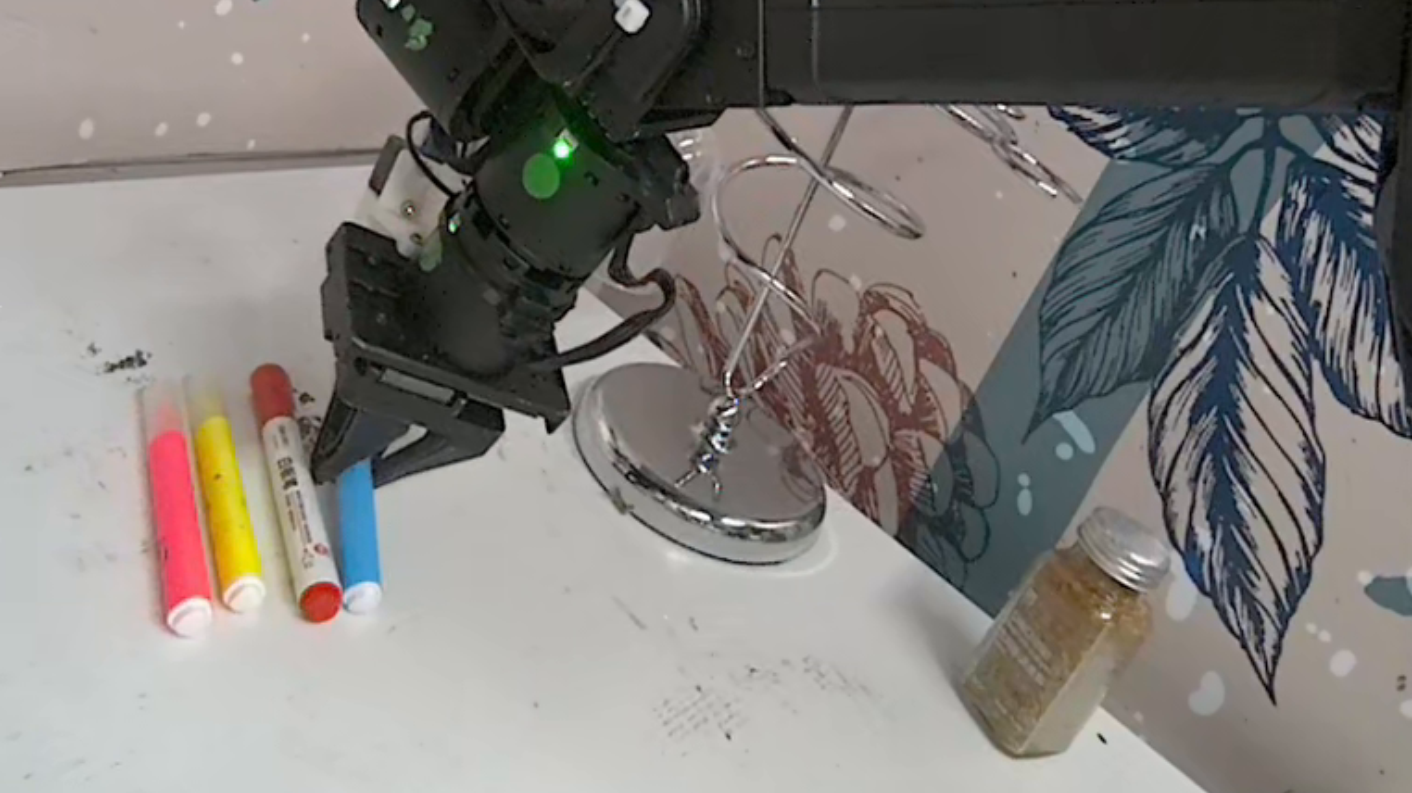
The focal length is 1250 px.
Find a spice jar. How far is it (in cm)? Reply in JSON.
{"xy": [1077, 616], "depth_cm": 59.0}
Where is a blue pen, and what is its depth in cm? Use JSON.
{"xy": [360, 477], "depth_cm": 52.5}
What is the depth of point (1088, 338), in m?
0.73
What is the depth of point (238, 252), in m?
0.68
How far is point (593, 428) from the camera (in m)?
0.68
